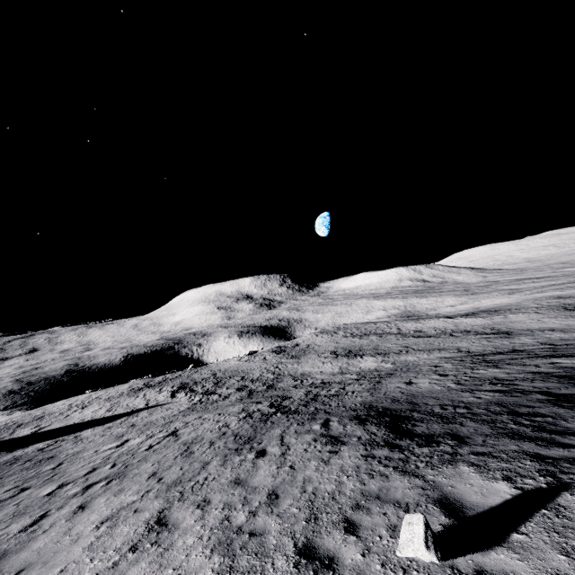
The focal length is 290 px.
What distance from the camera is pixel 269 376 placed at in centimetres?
3566

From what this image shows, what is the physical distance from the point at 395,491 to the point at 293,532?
248 cm

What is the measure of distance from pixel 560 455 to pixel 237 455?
9541 mm

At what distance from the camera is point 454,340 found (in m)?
39.8

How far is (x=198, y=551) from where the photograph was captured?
5707mm

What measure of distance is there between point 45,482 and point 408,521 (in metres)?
15.4

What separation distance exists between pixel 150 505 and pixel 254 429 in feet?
20.9

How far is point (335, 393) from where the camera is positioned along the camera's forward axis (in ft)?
65.5

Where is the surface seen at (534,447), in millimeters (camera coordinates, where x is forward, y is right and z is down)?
(7230, 6202, 4033)

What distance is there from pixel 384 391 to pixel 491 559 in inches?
555

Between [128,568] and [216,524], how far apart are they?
5.71ft

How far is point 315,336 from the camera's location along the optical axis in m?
66.5

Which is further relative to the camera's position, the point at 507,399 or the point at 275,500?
the point at 507,399

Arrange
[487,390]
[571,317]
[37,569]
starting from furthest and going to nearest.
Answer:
[571,317]
[487,390]
[37,569]

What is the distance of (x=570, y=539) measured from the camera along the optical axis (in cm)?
420

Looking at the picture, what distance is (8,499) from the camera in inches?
435

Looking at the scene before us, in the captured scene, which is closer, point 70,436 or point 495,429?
point 495,429

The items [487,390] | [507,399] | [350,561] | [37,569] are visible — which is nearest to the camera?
[350,561]

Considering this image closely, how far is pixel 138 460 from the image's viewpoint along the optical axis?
1270 centimetres

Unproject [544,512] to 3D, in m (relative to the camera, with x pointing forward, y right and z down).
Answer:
(4.84, 4.34, 3.79)

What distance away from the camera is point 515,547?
14.0ft

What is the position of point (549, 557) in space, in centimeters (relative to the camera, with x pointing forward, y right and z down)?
(398, 363, 374)

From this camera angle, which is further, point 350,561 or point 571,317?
point 571,317
